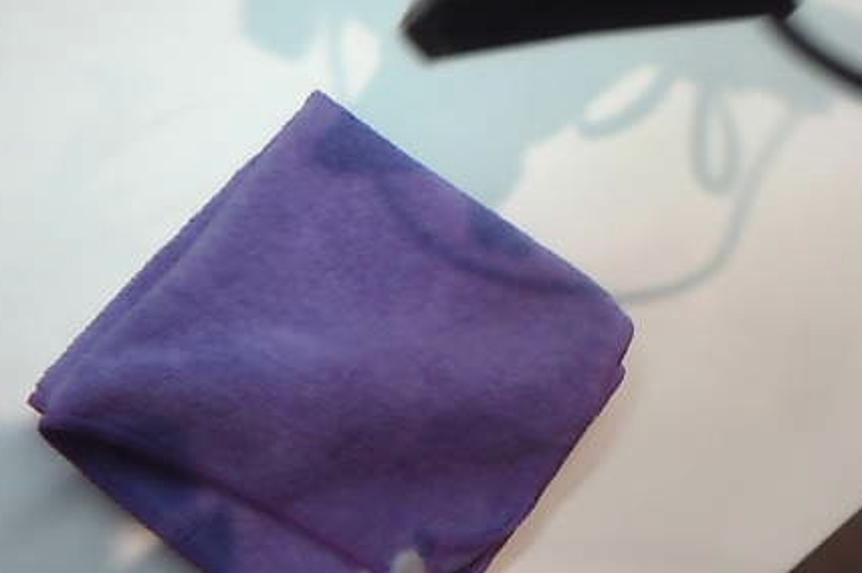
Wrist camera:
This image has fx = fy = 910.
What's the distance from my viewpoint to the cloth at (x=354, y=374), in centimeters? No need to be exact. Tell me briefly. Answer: The camera sees the cloth at (x=354, y=374) at a depth of 29 cm.
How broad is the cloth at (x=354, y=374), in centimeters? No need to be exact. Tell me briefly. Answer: The true width of the cloth at (x=354, y=374) is 15 cm.
